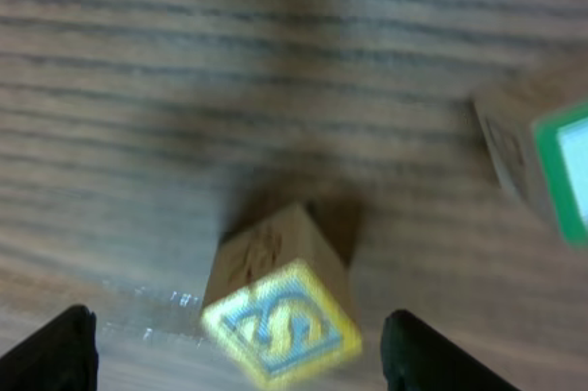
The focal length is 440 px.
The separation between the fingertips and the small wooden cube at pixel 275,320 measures 1.1 centimeters.
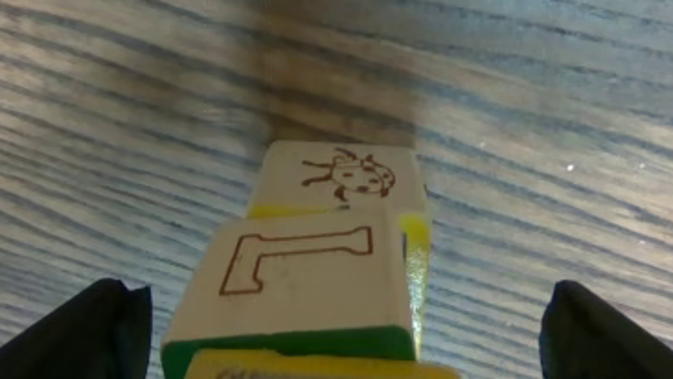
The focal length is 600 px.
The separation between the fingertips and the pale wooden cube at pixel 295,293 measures 2.4 centimeters.
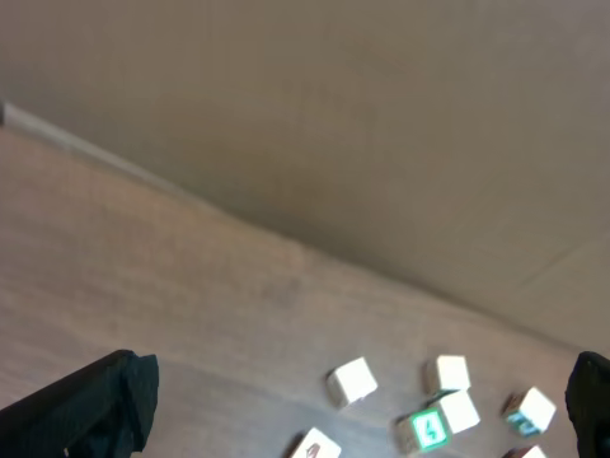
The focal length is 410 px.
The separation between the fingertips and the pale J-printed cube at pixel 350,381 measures 29.1 centimeters.
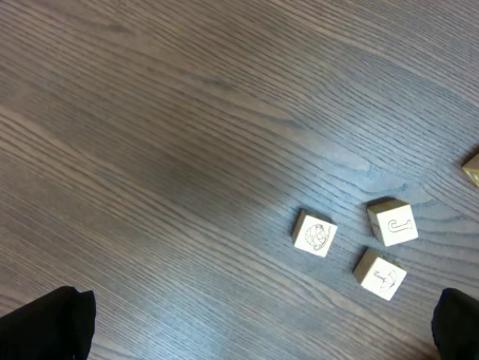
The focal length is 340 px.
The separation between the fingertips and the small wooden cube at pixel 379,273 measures 23.4 centimeters.
